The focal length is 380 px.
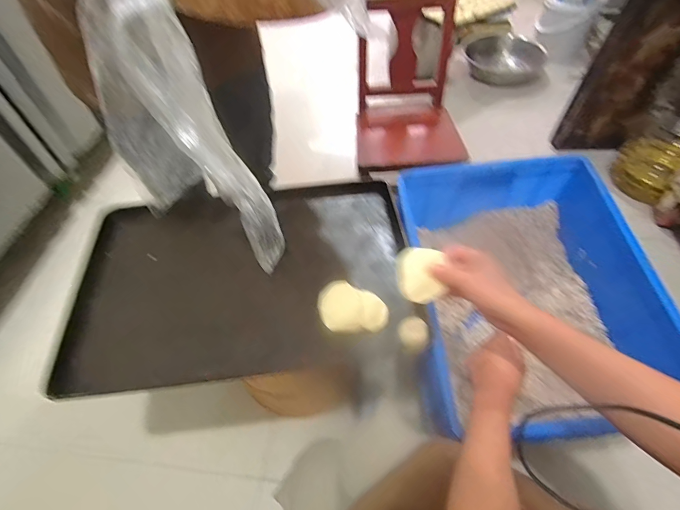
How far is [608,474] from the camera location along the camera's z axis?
0.805m

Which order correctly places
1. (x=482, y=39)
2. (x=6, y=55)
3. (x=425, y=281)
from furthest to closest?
(x=482, y=39)
(x=6, y=55)
(x=425, y=281)

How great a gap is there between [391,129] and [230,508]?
1.102m

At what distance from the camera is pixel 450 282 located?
47.8 cm

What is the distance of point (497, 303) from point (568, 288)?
1.558 feet

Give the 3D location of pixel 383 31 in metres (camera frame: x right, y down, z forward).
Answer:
(0.117, -0.610, 1.052)

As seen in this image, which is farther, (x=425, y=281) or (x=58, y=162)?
(x=58, y=162)

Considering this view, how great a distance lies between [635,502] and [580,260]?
504 millimetres

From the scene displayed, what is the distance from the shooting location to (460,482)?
0.393 m

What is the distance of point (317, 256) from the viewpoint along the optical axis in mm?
774

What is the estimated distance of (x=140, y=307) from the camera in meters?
0.674

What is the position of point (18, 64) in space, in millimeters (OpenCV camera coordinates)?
(-900, -533, 1073)

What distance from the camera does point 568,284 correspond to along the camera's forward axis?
32.15 inches

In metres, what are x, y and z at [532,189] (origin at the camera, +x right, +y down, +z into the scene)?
(0.418, -0.143, 0.834)

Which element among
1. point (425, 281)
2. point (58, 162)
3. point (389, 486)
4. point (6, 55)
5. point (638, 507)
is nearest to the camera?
point (389, 486)

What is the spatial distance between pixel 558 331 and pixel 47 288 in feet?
4.860

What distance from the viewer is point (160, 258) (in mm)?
737

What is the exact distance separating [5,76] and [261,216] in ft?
3.323

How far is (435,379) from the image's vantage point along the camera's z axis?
23.28 inches

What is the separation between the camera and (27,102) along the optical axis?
111.1 cm

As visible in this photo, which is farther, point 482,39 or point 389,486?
point 482,39

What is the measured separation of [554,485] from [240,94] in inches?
42.34
